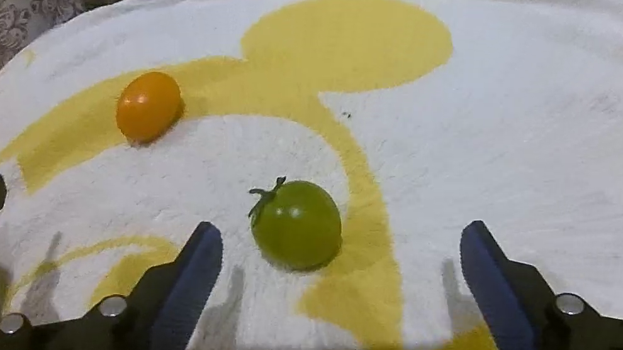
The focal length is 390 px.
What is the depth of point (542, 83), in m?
0.204
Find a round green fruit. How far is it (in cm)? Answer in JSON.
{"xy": [297, 224], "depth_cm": 13.5}
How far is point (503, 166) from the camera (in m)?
0.169
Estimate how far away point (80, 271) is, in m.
0.152
